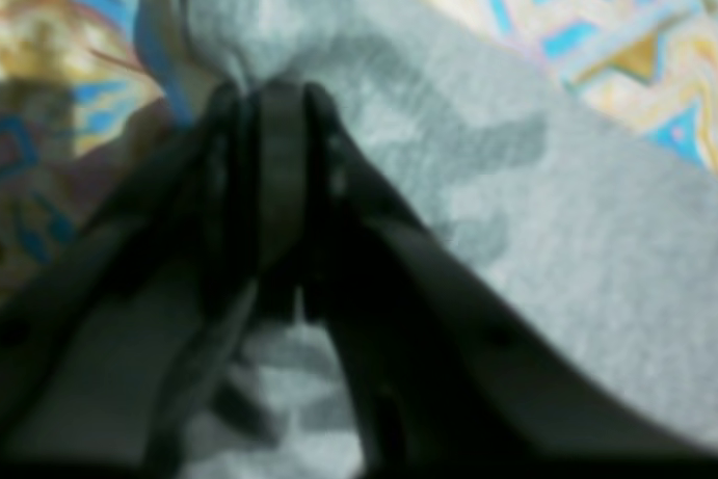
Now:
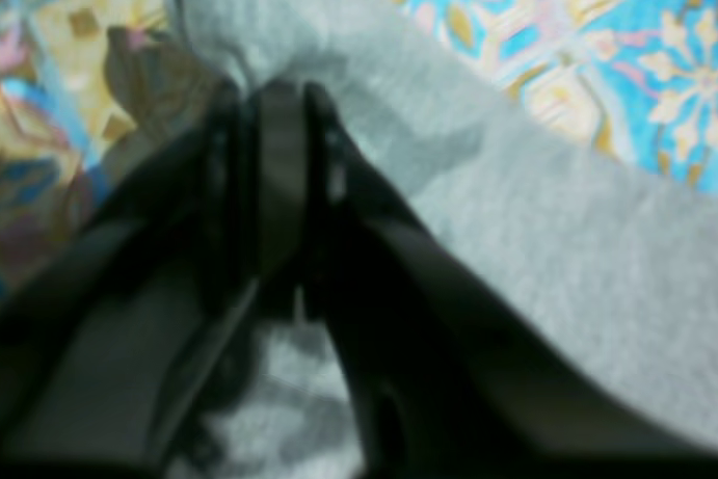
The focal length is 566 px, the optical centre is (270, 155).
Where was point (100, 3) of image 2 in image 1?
out of view
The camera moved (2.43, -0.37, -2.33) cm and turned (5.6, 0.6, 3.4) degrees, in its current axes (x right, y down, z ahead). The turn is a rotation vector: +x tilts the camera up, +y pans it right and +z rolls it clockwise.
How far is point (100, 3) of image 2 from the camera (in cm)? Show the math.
In image 1: out of view, so can't triangulate
Depth: about 17.1 cm
